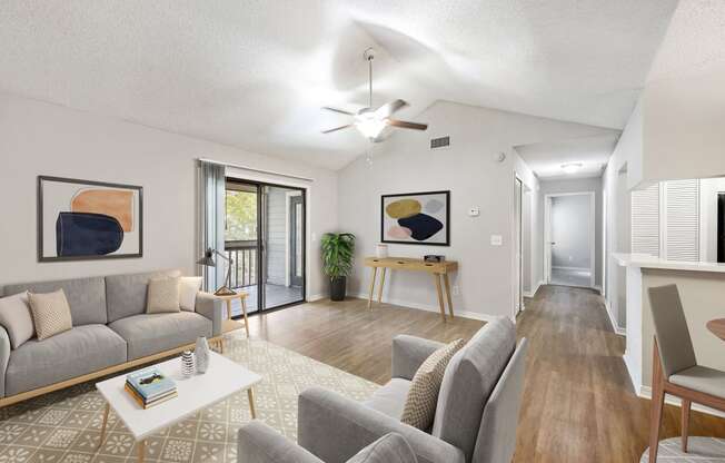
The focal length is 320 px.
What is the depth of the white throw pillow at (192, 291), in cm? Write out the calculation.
Edges: (192, 276), (189, 311)
Actual size ≈ 38.6 cm
Size in pixels = sqrt((192 - 189)^2 + (311 - 276)^2) = 35 px
Distance = focal length * actual size / size in pixels = 320 * 38.6 / 35 = 352.9 cm
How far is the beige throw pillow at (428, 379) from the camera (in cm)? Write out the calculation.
Edges: (457, 339), (420, 430)
Actual size ≈ 41.2 cm
Size in pixels = sqrt((457 - 420)^2 + (430 - 339)^2) = 98 px
Distance = focal length * actual size / size in pixels = 320 * 41.2 / 98 = 134.5 cm
